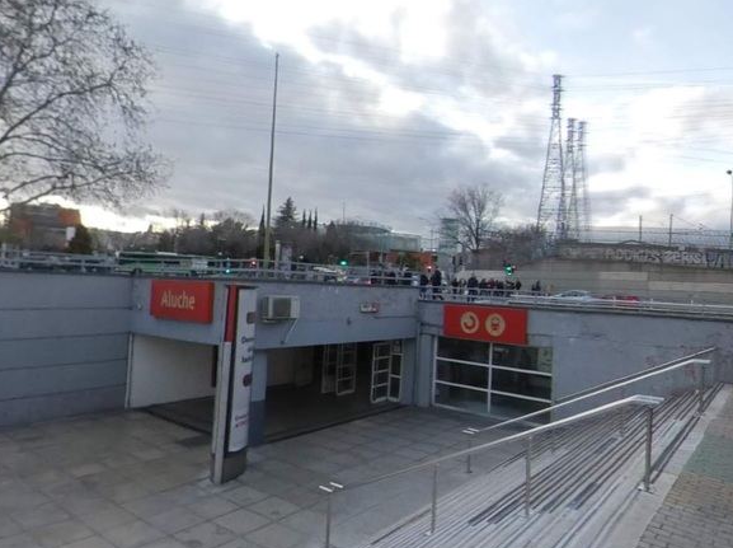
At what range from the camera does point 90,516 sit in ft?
26.4

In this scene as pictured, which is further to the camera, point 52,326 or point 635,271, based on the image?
point 635,271

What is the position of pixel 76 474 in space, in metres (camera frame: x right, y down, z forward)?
(-5.44, 3.78, 9.72)

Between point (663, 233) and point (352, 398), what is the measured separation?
25.8m

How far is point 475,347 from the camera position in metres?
17.1

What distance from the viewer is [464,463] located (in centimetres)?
1096

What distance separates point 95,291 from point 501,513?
1274 cm

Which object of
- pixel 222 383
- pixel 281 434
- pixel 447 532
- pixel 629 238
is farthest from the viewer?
pixel 629 238

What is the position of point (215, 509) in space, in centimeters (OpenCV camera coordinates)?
(-250, 390, 852)

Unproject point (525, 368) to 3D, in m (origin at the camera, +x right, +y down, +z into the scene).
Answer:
(4.97, 2.94, 15.83)

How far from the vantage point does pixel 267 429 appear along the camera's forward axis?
13.3 m

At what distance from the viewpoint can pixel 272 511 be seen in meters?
8.50

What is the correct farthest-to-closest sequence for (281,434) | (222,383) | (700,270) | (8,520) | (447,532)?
(700,270), (281,434), (222,383), (8,520), (447,532)

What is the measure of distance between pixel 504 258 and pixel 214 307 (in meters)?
35.2

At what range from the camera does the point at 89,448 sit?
11272 millimetres

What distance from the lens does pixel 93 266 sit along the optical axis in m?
14.8

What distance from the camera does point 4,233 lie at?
713 inches

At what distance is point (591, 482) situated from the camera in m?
5.51

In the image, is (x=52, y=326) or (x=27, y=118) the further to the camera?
(x=27, y=118)

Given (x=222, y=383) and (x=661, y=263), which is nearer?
(x=222, y=383)

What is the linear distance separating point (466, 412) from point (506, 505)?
10.9 metres

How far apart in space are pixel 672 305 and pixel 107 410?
613 inches

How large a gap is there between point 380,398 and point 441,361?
249 centimetres
